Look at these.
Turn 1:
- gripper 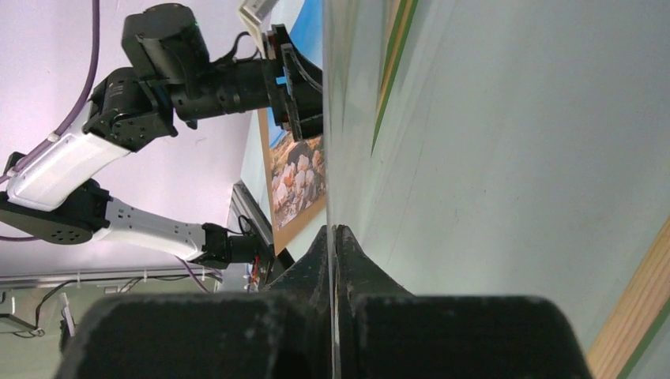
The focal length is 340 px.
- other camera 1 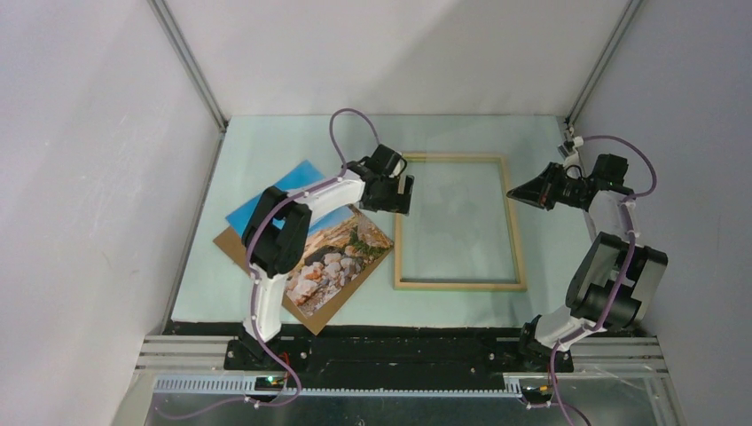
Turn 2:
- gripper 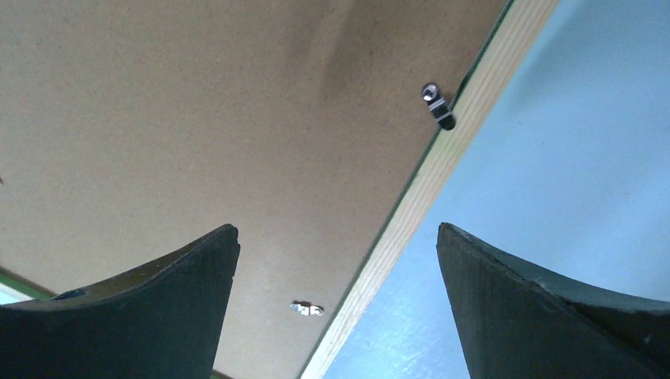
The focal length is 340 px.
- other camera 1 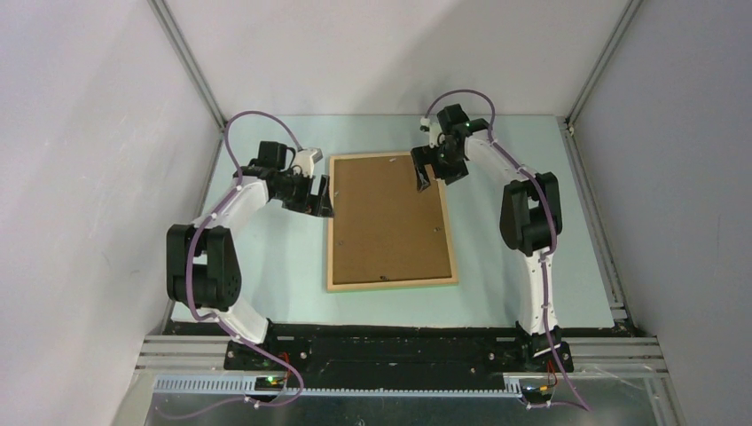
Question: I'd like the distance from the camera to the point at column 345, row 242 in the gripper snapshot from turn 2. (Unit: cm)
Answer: In camera coordinates, the point at column 345, row 242 in the gripper snapshot from turn 2 has a depth of 21.2 cm.

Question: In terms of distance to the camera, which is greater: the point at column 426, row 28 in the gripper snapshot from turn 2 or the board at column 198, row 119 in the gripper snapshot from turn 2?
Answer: Of the point at column 426, row 28 in the gripper snapshot from turn 2 and the board at column 198, row 119 in the gripper snapshot from turn 2, the more remote from the camera is the board at column 198, row 119 in the gripper snapshot from turn 2.

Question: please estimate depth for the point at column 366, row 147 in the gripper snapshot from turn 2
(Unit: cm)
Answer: The point at column 366, row 147 in the gripper snapshot from turn 2 lies at roughly 18.0 cm from the camera.

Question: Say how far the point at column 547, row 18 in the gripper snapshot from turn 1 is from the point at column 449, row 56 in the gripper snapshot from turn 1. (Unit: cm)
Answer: Measured point to point, the point at column 547, row 18 in the gripper snapshot from turn 1 and the point at column 449, row 56 in the gripper snapshot from turn 1 are 9.4 cm apart.

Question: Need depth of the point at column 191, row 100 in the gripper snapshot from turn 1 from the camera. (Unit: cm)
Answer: The distance between the lens and the point at column 191, row 100 in the gripper snapshot from turn 1 is 37.1 cm.

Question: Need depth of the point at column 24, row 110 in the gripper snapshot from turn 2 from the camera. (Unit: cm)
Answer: In camera coordinates, the point at column 24, row 110 in the gripper snapshot from turn 2 has a depth of 22.3 cm.

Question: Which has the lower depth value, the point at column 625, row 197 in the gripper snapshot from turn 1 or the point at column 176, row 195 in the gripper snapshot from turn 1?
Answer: Comparing how far the point at column 625, row 197 in the gripper snapshot from turn 1 and the point at column 176, row 195 in the gripper snapshot from turn 1 are from the camera, the nearer is the point at column 625, row 197 in the gripper snapshot from turn 1.

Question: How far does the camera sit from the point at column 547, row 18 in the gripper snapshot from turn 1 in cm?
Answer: The range from the camera to the point at column 547, row 18 in the gripper snapshot from turn 1 is 25.4 cm.

